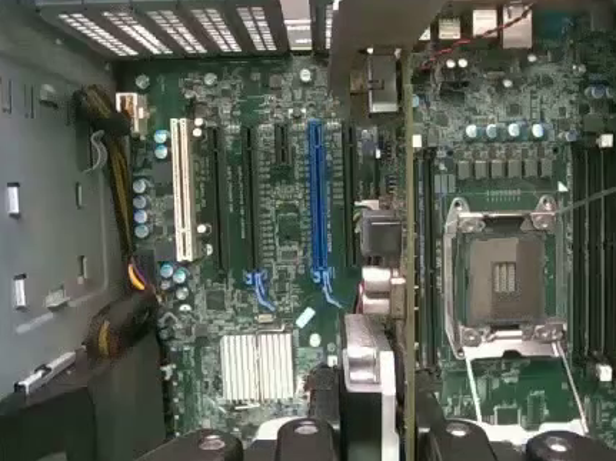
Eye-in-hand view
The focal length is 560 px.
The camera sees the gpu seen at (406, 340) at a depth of 13 centimetres.
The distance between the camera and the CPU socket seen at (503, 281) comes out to 36 centimetres.
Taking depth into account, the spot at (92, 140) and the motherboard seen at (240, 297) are 13 centimetres apart.
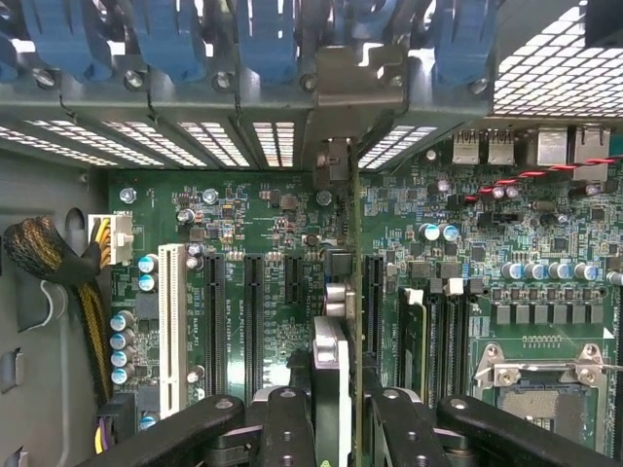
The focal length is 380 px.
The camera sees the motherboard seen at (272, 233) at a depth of 20 centimetres.
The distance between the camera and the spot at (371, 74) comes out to 9 centimetres.
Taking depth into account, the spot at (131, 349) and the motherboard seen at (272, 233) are 10 centimetres apart.
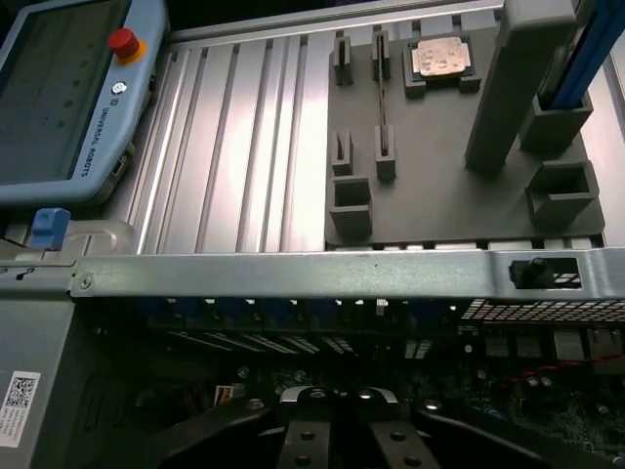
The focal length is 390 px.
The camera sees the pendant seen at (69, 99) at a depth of 42 centimetres.
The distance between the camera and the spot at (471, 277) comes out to 13 centimetres.
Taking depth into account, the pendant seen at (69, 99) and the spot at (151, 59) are 10 centimetres apart.
